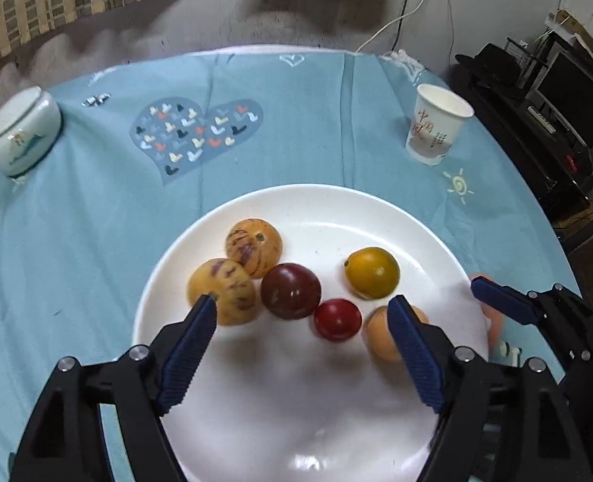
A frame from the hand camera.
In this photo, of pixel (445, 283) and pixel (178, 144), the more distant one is pixel (178, 144).
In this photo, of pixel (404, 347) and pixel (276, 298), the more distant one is pixel (276, 298).
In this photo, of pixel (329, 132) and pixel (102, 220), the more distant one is pixel (329, 132).
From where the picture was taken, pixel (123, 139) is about 0.266 metres away.
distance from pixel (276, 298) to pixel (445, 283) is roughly 0.141 metres
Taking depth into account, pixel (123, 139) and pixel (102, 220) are 0.113 metres apart.
